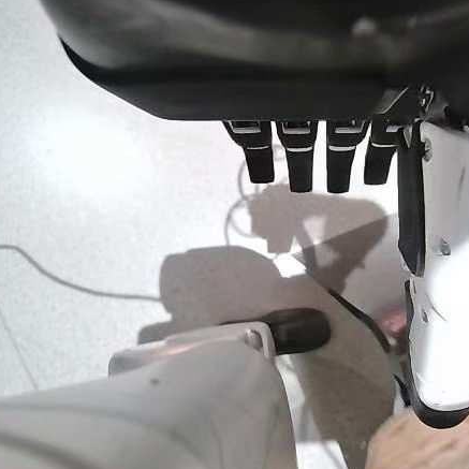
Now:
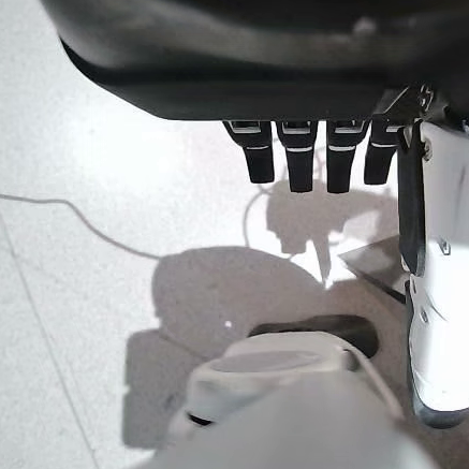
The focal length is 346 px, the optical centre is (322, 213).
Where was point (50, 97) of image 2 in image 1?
[8, 119]
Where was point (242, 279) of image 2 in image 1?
[203, 282]
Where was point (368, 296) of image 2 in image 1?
[321, 290]
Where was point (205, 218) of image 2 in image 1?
[165, 227]
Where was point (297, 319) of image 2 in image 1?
[257, 315]
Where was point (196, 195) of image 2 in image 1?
[156, 207]
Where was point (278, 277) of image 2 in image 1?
[237, 278]
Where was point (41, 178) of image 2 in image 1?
[2, 198]
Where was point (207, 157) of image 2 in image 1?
[165, 170]
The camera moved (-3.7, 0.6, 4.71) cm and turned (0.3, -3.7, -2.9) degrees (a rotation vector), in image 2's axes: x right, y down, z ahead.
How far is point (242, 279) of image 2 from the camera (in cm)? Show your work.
Match in image 1: (203, 282)
Lens distortion: small
Corrected for the turn = (203, 282) rotated by (-0.3, 3.7, 2.9) degrees = (224, 277)
Parallax in x = 224 - 242 = -18 px
Pixels from centre = 224 - 322 = -98 px
Depth = (focal length * move right - pixels from centre * move ahead) / parallax = (346 * (-3.7) - (-98) * 4.71) / (-18) = (-1280.2 - (-461.58)) / (-18) = -818.62 / (-18) = 45.5 cm
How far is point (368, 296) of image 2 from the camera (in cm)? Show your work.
Match in image 1: (321, 290)
Lens distortion: small
Corrected for the turn = (321, 290) rotated by (-0.3, 3.7, 2.9) degrees = (339, 292)
Parallax in x = 339 - 368 = -29 px
Pixels from centre = 339 - 322 = 17 px
Depth = (focal length * move right - pixels from centre * move ahead) / parallax = (346 * (-3.7) - 17 * 4.71) / (-29) = (-1280.2 - 80.07) / (-29) = -1360.27 / (-29) = 46.9 cm
